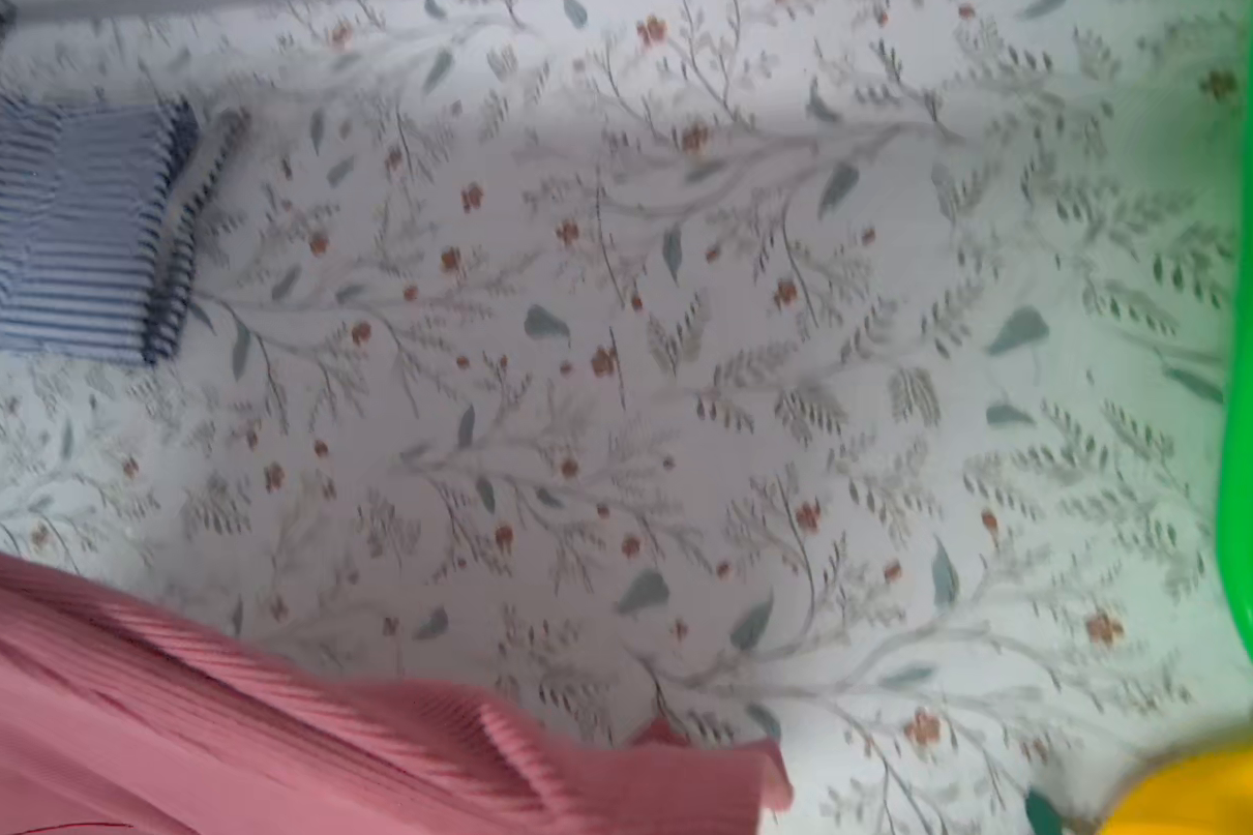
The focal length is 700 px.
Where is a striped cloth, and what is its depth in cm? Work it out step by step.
Position in the image: (53, 259)
Edges: (26, 351), (96, 105)
Span in pixels = √((96 − 26)² + (351 − 105)²) = 256 px
Actual span ≈ 17.8 cm
Depth = focal length × actual span / span in pixels = 700 × 17.8 / 256 = 48.7 cm
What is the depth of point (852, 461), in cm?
35.7
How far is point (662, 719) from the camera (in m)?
0.363
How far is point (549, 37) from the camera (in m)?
0.450
